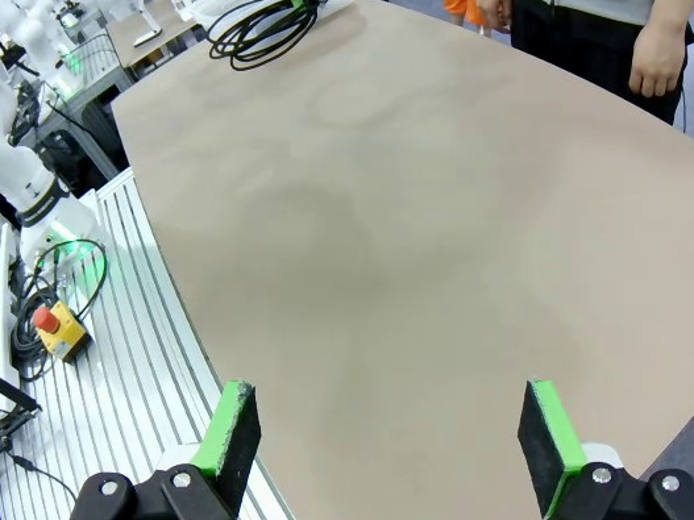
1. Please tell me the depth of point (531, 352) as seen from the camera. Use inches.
15
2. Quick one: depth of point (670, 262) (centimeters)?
39
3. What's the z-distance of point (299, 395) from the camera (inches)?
17
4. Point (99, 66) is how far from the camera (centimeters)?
188
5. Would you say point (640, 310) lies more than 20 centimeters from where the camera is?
Yes
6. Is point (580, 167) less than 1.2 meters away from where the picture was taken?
Yes
